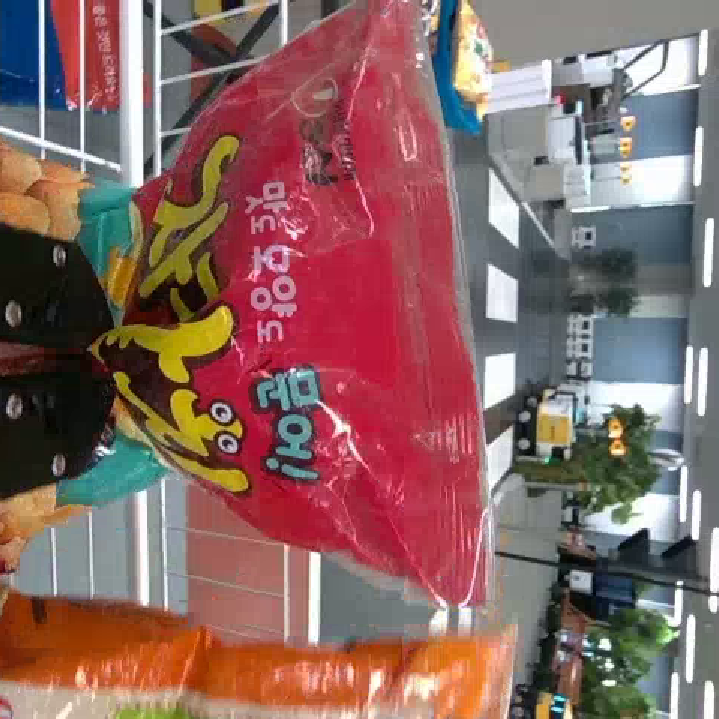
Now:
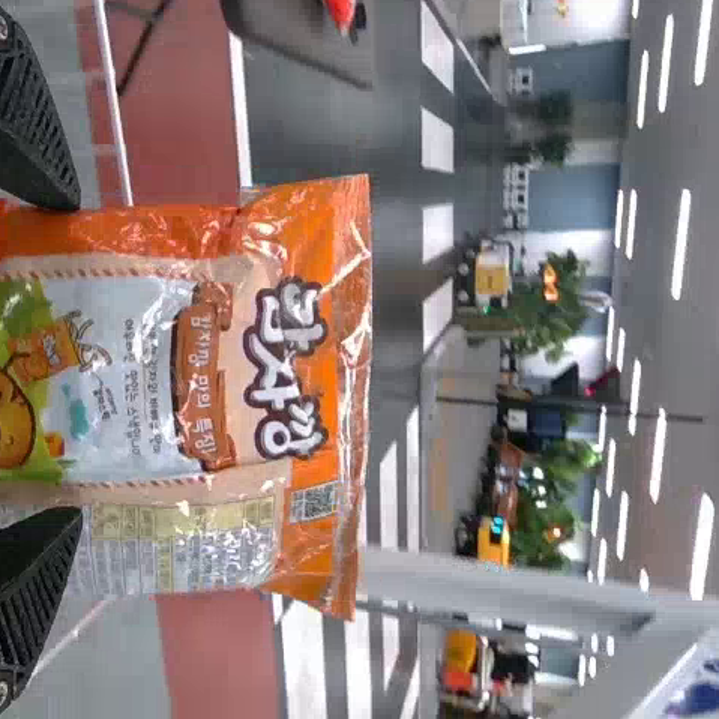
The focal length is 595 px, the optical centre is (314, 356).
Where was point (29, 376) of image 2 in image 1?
out of view
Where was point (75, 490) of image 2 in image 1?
out of view
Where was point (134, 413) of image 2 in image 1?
out of view
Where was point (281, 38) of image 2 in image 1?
hidden
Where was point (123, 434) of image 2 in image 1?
out of view
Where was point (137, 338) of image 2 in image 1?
out of view
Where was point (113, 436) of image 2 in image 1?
out of view
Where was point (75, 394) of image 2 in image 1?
out of view
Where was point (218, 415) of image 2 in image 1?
out of view
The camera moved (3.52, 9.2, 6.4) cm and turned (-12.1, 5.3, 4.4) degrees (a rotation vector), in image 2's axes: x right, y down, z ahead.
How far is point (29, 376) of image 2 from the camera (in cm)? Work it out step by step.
In image 1: out of view, so can't triangulate
Estimated depth ≈ 16.0 cm
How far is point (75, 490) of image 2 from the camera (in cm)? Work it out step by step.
In image 1: out of view, so can't triangulate
Estimated depth ≈ 16.4 cm
